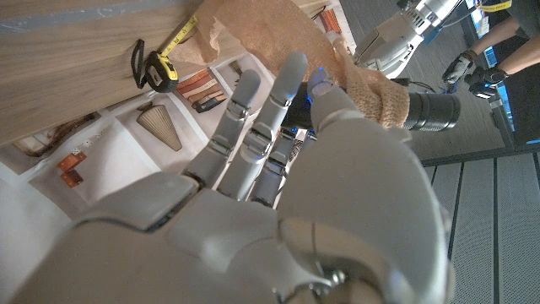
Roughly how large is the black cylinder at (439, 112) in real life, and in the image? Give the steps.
Actual span ~ 3.7 cm
Edges: (409, 110), (459, 114)
Span in the image = sqrt((459 - 409)**2 + (114 - 110)**2) = 50 px
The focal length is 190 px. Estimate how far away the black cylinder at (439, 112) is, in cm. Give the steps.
Depth = focal length * actual span / span in the image = 190 * 3.7 / 50 = 14.1 cm
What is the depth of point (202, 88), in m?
0.596
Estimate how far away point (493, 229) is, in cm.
119.4
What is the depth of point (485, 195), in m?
1.390
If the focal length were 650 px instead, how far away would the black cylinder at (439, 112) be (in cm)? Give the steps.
Depth = focal length * actual span / span in the image = 650 * 3.7 / 50 = 48.1 cm
